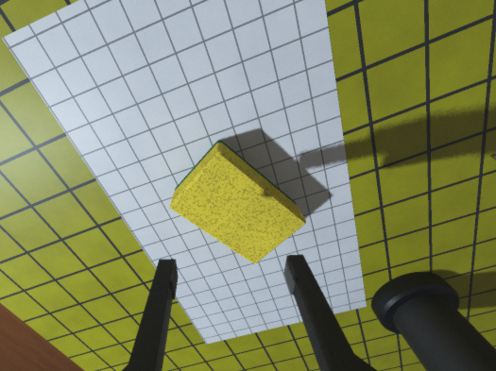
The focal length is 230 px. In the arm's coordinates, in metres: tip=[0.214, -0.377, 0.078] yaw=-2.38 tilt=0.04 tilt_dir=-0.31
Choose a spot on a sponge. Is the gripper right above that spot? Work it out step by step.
Sponge: at (236, 204)
Spot straight below the gripper: (226, 207)
Gap right in the image ≈ 0.008 m
Gap up in the image ≈ 0.003 m
Image right, in the arm's axes = (cos(yaw), sin(yaw)) = (cos(-2.38), sin(-2.38)) = (-0.724, -0.690)
Image up, in the arm's axes = (-sin(yaw), cos(yaw)) = (0.690, -0.724)
Move = gap right * image right + gap up * image up = 0.008 * (-0.724, -0.690) + 0.003 * (0.690, -0.724) = (-0.004, -0.008) m
New position = tip + move = (0.214, -0.377) + (-0.004, -0.008) = (0.210, -0.385) m
Distance to move = sqrt((-0.004)^2 + (-0.008)^2) = 0.009 m
Lined up (within 0.02 m)? 0.009 < 0.02, so yes
